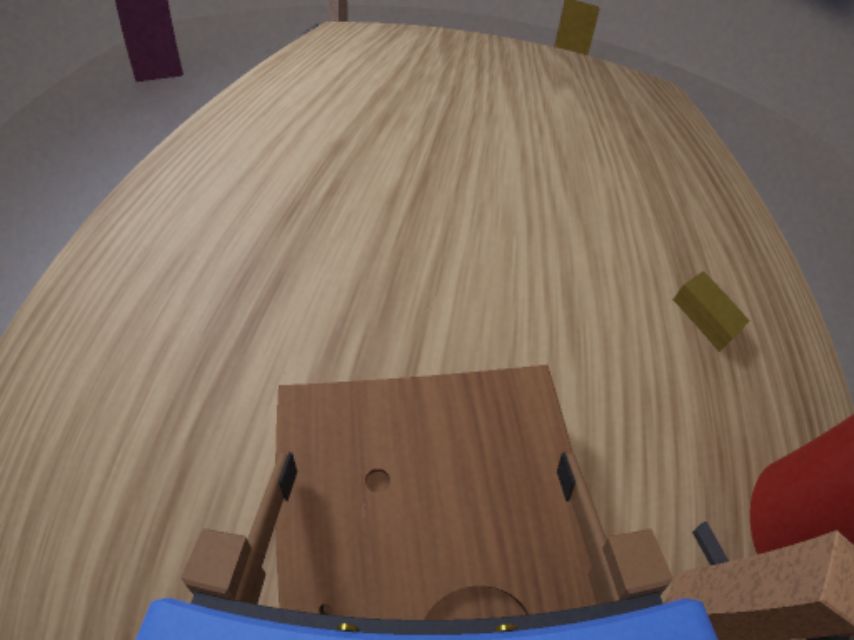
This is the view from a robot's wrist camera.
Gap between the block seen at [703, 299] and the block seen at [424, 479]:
13.9 centimetres
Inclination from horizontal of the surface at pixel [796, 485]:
90°
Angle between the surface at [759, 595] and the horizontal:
90°
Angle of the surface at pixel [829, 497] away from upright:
0°
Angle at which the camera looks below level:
54°
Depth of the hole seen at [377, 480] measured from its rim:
0.4 centimetres
